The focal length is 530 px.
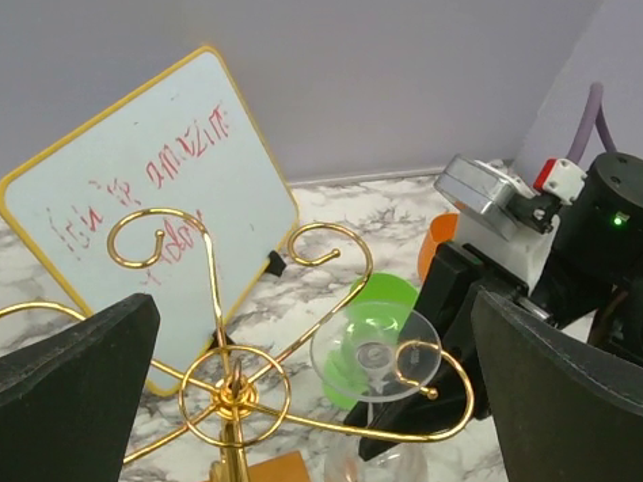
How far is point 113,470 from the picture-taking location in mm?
122

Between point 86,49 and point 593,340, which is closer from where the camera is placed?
point 593,340

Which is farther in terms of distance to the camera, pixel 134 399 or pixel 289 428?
pixel 289 428

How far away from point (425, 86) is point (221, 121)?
361 mm

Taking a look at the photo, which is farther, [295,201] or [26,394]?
[295,201]

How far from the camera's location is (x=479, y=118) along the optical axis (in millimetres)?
971

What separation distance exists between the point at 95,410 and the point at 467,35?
0.83m

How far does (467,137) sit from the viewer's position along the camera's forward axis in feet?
3.27

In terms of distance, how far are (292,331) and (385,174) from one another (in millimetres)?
394

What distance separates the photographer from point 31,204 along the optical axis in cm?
47.8

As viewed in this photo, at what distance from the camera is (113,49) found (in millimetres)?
640

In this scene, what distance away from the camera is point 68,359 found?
102mm

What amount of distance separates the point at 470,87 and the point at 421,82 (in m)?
0.11

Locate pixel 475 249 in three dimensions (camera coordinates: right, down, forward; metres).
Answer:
(0.092, 0.005, 0.316)

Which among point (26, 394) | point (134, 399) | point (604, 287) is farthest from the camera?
point (604, 287)

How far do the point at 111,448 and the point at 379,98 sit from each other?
787mm

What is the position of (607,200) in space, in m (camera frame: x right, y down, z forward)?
(0.167, -0.024, 0.304)

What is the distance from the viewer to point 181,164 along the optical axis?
0.62m

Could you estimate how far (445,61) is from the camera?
0.84 metres

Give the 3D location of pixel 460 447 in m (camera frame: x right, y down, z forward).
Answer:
(0.166, 0.245, 0.627)

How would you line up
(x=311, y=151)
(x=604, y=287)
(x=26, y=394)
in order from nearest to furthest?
(x=26, y=394) < (x=604, y=287) < (x=311, y=151)

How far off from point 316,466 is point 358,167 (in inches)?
20.89

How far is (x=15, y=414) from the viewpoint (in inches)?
3.38
